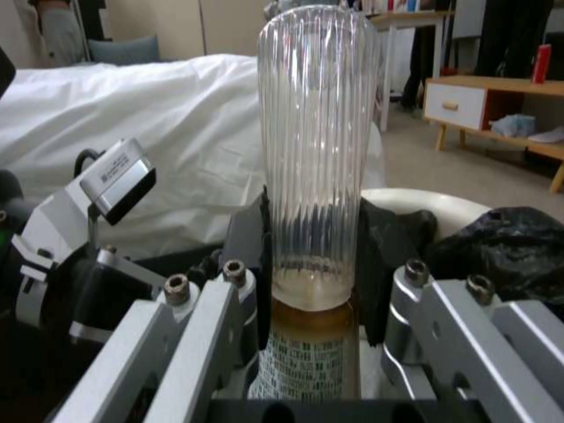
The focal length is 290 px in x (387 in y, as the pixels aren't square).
Q1. Need depth of the printed label at <308, 360> from the camera. Use mm.
A1. 109

Q2. how far away is the printed label at <308, 360> from the surface at <238, 128>
Use mm.
A2. 384

Q3. camera to the surface at <525, 38> distance pls
Use mm.
A3. 2062

